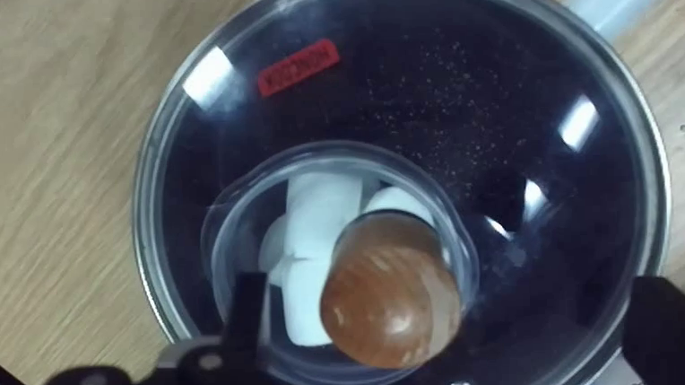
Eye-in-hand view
From the camera's point of view, which is nearer: the wooden knob seen at x=387, y=301 or the spot at pixel x=664, y=20?
=> That would be the wooden knob seen at x=387, y=301.
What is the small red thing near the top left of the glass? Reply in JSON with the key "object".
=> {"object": "red label with lettering"}
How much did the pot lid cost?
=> Can't tell from the photo.
So how far away from us is the spot at pixel x=124, y=139 in this picture? Answer in inches.
=> About 11.4in from the camera.
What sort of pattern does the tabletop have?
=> It has a light brown wood grain with fine streaks.
